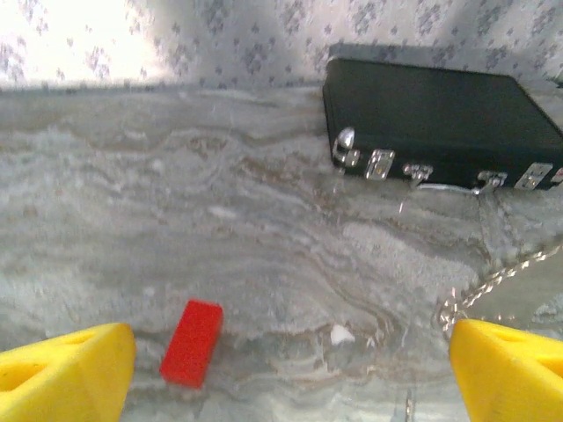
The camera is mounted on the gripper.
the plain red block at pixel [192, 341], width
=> Looks like 0.032 m.
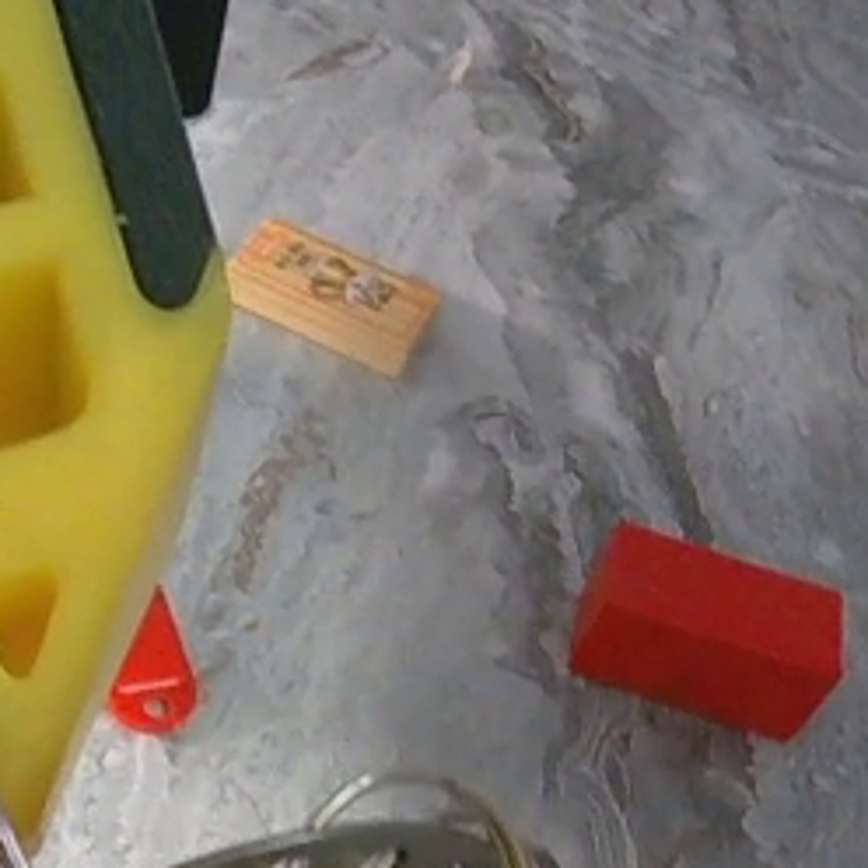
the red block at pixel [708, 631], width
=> Looks like 0.040 m.
